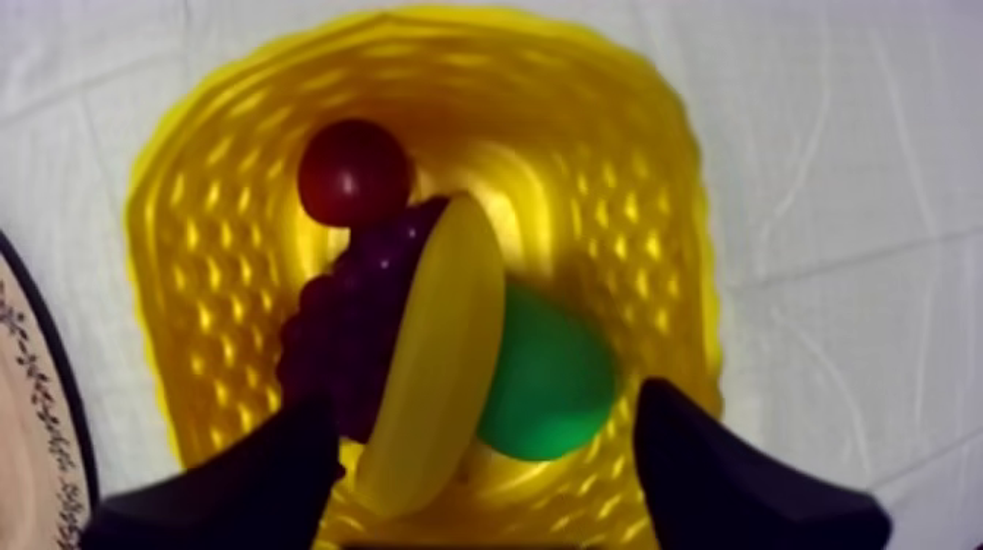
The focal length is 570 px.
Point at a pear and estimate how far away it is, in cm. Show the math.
Location: (553, 373)
Opposite edges: (537, 462), (568, 311)
Apparent span = sqrt((568 - 537)**2 + (462 - 311)**2) = 154 px
Real span ~ 6.3 cm
Depth = focal length * real span / apparent span = 570 * 6.3 / 154 = 23.3 cm
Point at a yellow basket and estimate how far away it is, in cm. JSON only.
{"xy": [190, 205], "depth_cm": 16.8}
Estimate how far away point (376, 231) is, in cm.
22.3
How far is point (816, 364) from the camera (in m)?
0.293
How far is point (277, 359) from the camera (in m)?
0.215
